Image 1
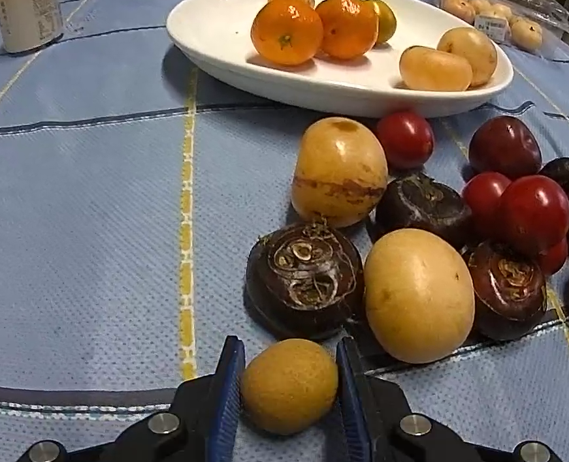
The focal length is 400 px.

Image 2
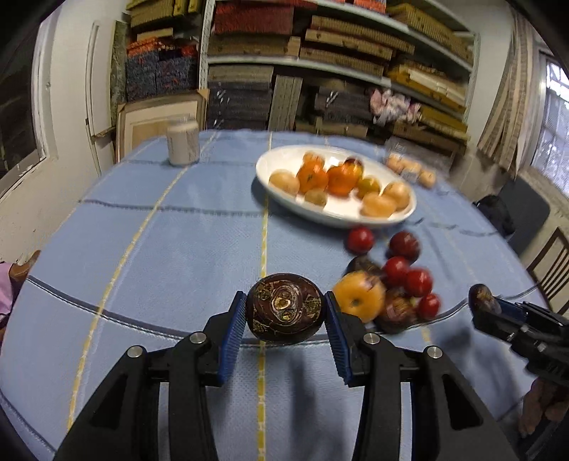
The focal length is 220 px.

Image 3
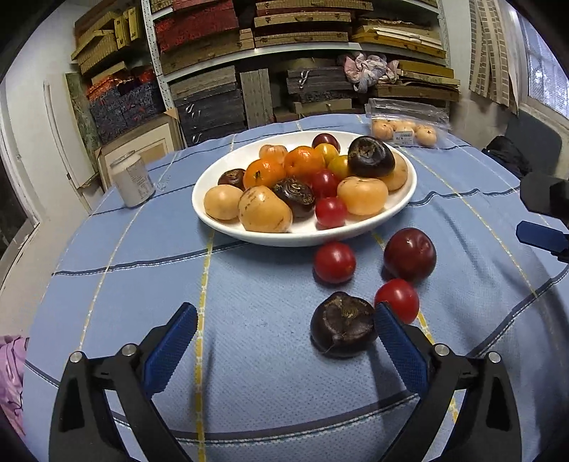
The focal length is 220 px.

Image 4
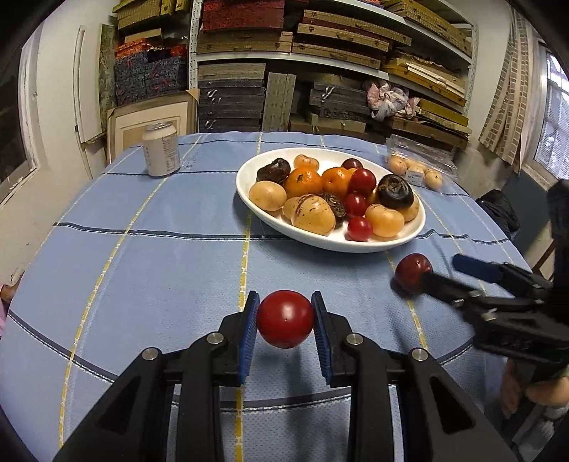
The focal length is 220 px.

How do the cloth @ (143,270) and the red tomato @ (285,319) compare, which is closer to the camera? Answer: the red tomato
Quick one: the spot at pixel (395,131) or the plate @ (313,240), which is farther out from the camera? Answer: the spot at pixel (395,131)
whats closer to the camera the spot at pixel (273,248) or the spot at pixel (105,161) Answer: the spot at pixel (273,248)
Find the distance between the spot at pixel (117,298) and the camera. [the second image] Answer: 15.9 centimetres
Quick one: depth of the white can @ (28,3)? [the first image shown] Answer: 26.7 centimetres
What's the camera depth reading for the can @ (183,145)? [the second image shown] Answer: 34.8 centimetres
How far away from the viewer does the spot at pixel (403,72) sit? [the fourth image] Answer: 87.5 centimetres
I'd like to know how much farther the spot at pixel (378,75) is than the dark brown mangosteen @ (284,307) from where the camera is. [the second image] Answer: 87.5 centimetres
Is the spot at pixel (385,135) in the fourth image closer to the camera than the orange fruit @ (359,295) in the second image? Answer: no
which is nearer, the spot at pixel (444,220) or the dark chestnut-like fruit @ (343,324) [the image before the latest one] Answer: the dark chestnut-like fruit @ (343,324)
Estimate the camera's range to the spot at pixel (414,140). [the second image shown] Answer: 118.8 centimetres
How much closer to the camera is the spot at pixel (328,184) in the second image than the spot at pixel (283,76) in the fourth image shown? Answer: 69.3 centimetres
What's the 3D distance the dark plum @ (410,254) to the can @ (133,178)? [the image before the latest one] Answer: 39.1 centimetres
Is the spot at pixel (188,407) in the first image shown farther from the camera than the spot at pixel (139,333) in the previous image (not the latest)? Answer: no
